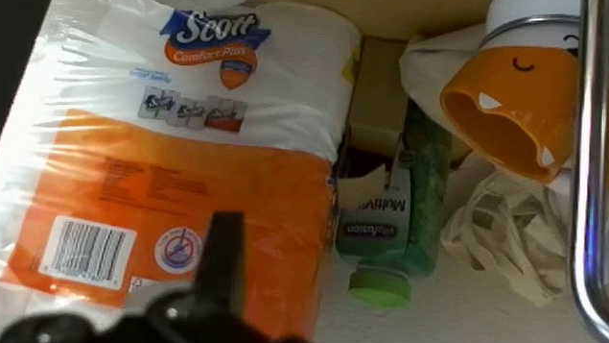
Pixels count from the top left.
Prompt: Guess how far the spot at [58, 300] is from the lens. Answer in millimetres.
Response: 530 mm

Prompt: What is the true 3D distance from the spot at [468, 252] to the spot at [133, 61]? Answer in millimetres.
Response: 492 mm

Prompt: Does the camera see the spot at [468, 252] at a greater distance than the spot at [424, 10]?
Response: yes

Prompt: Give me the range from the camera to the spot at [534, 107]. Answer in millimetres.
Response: 413 mm

